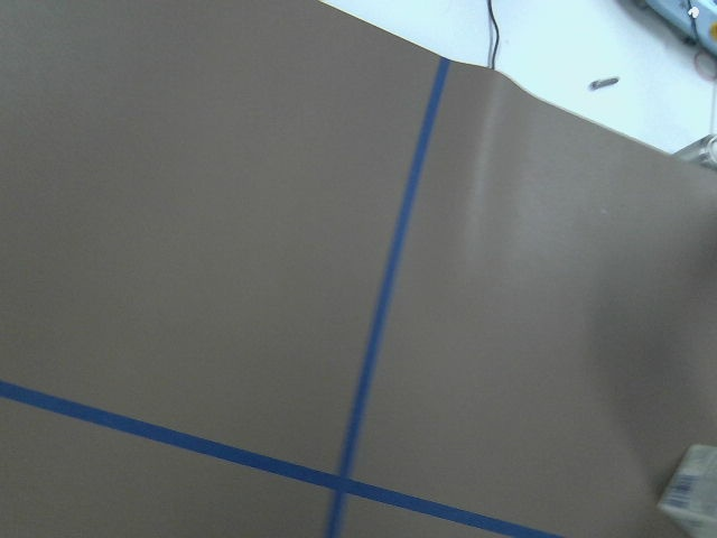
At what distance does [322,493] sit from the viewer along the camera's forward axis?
0.385 meters

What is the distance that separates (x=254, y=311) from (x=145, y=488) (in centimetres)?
14.8

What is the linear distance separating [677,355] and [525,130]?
237mm

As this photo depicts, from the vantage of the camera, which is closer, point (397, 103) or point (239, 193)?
point (239, 193)

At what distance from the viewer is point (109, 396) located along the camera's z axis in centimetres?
38.7

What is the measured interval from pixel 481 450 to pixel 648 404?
149 millimetres

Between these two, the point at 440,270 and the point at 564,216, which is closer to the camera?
the point at 440,270

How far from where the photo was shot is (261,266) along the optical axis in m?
0.414

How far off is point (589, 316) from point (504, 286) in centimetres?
7.7

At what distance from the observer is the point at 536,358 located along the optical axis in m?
0.428

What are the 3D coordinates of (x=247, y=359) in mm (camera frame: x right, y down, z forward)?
(-87, 68, 404)

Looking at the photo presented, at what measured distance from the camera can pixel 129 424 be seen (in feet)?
1.253

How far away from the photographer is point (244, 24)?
0.449m

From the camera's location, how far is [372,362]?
0.416 metres

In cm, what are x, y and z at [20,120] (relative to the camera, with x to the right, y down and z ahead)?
(-26.2, -11.7, 40.2)

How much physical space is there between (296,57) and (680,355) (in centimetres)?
41.6

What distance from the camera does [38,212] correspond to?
39.7 cm

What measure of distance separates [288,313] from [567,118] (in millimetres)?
322

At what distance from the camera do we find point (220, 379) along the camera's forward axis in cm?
39.8

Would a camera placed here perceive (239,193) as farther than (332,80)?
No

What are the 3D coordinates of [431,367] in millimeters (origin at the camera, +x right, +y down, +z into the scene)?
(59, 76, 419)
